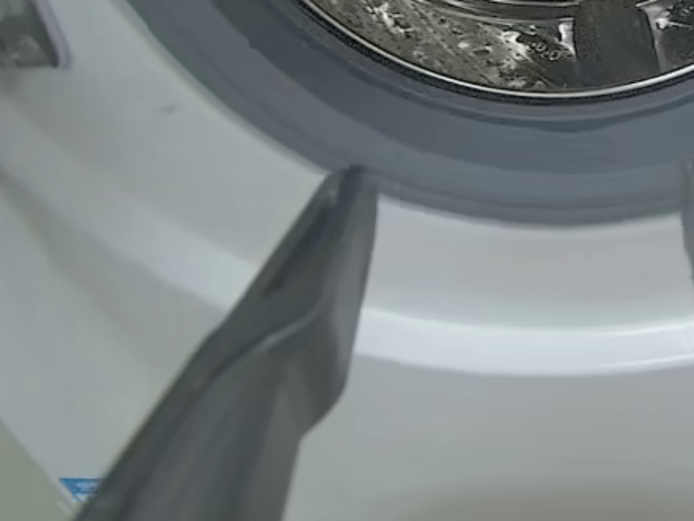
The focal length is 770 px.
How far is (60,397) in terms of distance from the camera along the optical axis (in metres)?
0.452

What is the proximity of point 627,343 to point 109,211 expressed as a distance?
241mm

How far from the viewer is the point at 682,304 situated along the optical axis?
35.7cm

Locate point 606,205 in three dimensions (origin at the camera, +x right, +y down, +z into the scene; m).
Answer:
(0.110, -0.022, 0.323)

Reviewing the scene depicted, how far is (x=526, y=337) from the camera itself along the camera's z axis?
38.4 cm

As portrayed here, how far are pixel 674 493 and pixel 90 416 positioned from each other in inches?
12.75

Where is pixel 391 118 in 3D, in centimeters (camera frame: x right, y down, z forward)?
(1.8, -6.0, 33.2)

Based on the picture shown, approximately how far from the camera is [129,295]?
1.252 feet

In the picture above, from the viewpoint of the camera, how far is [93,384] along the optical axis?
439 millimetres

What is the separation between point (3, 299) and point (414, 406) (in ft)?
0.637

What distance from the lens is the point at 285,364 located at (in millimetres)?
87

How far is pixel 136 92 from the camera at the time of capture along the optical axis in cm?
32.4

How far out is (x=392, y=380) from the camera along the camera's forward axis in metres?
0.402

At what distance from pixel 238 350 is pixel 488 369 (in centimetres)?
31.2

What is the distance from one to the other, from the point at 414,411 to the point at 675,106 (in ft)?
0.669

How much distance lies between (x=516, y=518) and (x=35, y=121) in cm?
34.6

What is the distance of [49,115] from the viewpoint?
0.338 metres

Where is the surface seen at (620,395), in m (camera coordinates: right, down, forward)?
(0.136, 0.070, 0.387)
